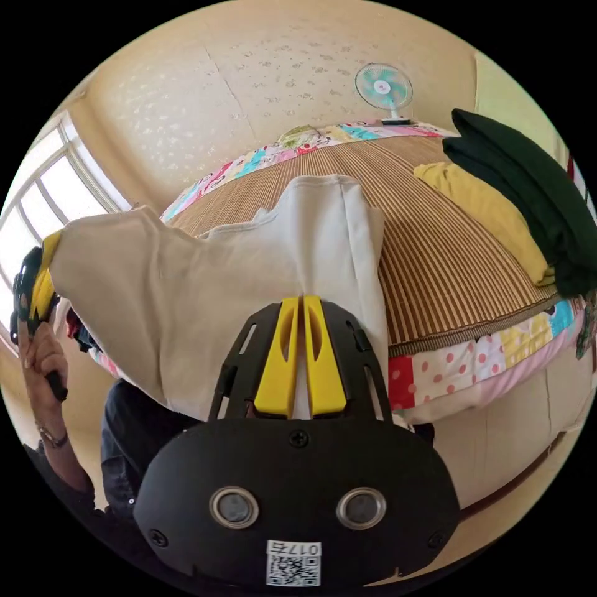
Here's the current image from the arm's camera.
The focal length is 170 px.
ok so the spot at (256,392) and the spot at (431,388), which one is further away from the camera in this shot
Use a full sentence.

Of the pair the spot at (256,392) and the spot at (431,388), the one farther out is the spot at (431,388).

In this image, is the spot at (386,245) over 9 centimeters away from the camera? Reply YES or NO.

YES.

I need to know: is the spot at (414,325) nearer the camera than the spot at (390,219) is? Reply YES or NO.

YES.

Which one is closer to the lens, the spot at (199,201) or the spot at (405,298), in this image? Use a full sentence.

Out of the spot at (199,201) and the spot at (405,298), closest to the camera is the spot at (405,298).

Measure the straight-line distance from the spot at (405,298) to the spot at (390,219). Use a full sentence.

Measured in 3D, the distance from the spot at (405,298) to the spot at (390,219) is 13.1 centimeters.

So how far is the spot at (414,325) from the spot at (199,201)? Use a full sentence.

The distance of the spot at (414,325) from the spot at (199,201) is about 92.6 centimeters.

